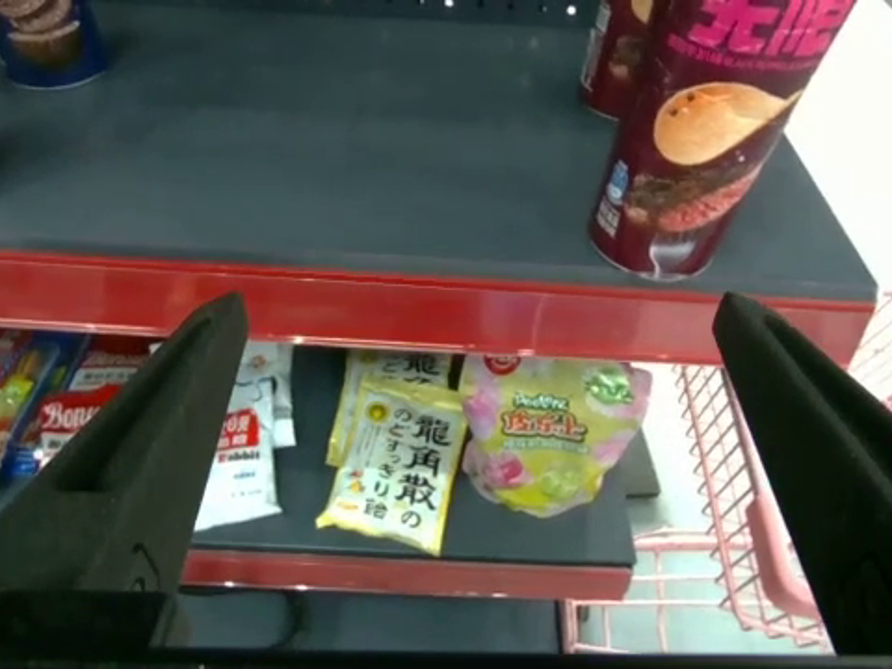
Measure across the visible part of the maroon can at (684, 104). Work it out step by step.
True size ≈ 6.3 cm
Endpoints: (633, 76), (768, 151)
Size in pixels = √((768 − 633)² + (151 − 76)²) = 154 px
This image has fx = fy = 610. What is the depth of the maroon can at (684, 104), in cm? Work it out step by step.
Distance from the camera = focal length × true size ÷ size in pixels = 610 × 6.3 ÷ 154 = 25.0 cm
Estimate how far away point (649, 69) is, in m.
0.24
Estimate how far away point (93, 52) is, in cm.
38.7
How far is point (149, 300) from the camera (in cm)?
30.0
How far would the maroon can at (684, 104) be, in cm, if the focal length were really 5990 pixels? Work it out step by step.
Distance from the camera = focal length × true size ÷ size in pixels = 5990 × 6.3 ÷ 154 = 245.0 cm
